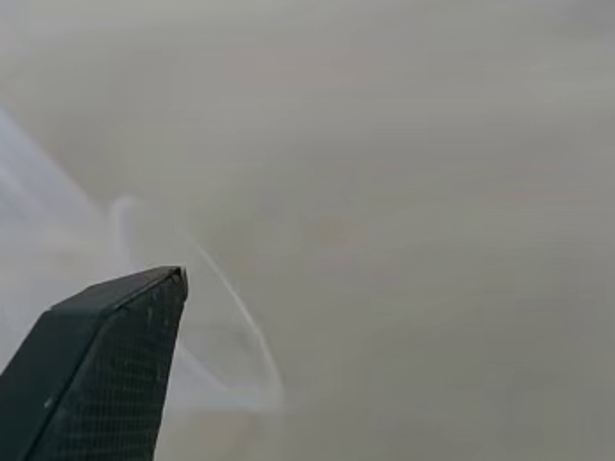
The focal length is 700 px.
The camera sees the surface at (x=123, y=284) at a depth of 9 centimeters.
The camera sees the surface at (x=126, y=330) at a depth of 8 centimeters.
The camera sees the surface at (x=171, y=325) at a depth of 10 centimeters.
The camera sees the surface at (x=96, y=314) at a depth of 8 centimeters.
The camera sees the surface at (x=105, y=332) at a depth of 7 centimeters.
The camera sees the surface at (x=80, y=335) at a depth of 7 centimeters.
